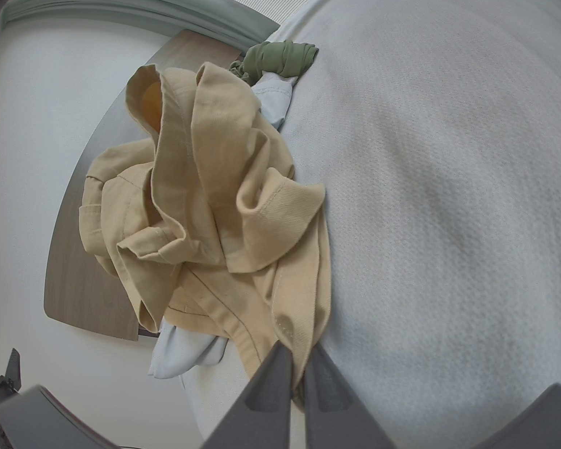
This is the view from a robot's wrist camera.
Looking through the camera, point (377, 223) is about 0.070 meters away.
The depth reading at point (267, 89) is 0.189 meters.
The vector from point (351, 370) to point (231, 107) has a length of 0.131 meters.
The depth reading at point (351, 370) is 0.060 meters.
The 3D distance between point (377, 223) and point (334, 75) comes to 0.140 meters.
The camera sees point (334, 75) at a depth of 0.132 meters.
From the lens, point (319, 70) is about 0.160 meters away.
